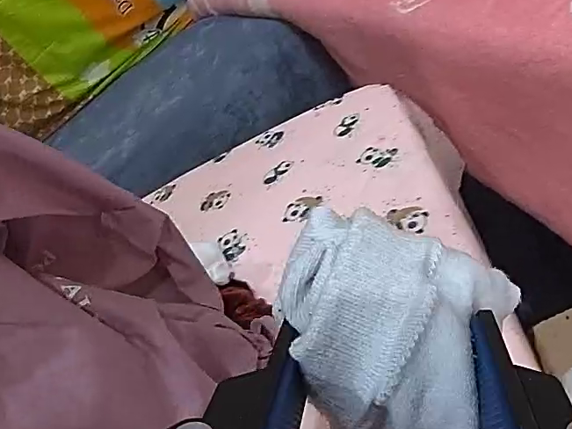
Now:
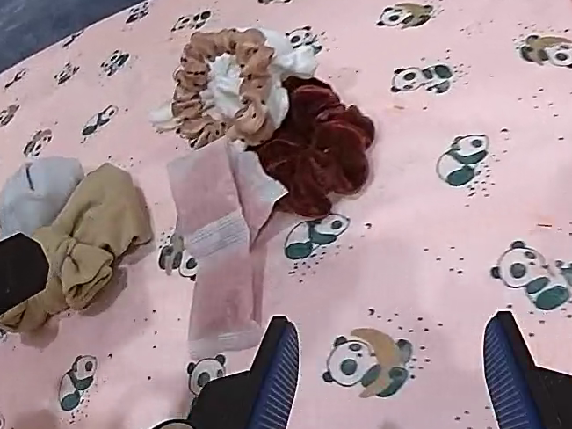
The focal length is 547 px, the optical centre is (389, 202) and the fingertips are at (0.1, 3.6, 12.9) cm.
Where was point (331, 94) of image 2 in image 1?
[246, 291]
